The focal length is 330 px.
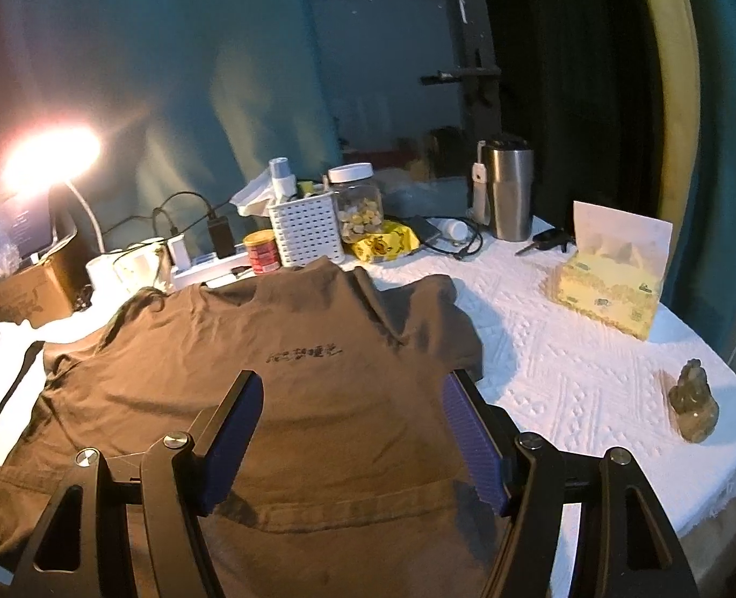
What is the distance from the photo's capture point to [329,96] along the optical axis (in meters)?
0.436

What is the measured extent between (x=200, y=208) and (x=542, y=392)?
57.2cm

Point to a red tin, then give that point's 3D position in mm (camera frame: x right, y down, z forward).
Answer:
[260,252], at (-168, -73, 504)

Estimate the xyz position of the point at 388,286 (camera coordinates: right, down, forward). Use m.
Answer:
(0.027, -0.017, 0.433)

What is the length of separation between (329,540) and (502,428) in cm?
14.9

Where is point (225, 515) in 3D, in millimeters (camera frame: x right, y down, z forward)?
(-92, 145, 174)

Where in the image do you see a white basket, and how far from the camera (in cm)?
(305, 230), 48.3 cm

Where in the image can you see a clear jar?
(356, 201)

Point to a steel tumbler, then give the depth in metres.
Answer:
(506, 187), 0.462 metres

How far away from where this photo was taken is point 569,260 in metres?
0.324

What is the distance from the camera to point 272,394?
0.281m

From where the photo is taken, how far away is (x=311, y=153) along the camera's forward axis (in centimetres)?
49.5

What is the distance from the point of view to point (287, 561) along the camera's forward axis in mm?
149

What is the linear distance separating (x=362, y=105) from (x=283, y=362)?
48.4 centimetres

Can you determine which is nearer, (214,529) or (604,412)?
(214,529)

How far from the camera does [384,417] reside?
0.246m

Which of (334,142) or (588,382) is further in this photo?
(334,142)

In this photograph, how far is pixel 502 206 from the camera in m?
0.481

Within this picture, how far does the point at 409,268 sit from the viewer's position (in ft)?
1.535

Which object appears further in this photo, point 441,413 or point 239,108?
point 239,108

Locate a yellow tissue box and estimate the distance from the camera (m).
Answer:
(610, 286), 0.280 m

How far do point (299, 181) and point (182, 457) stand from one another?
511mm
